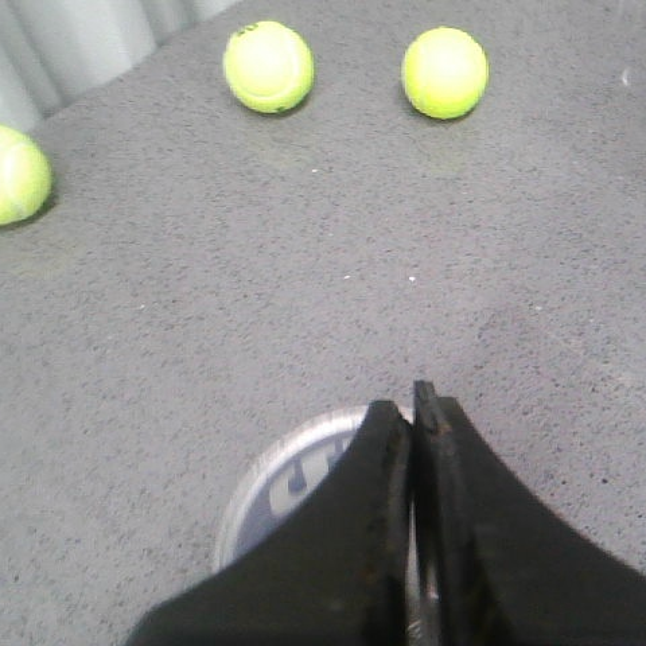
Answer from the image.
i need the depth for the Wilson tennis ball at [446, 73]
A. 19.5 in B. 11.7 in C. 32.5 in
A.
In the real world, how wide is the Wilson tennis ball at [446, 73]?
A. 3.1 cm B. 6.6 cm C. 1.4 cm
B.
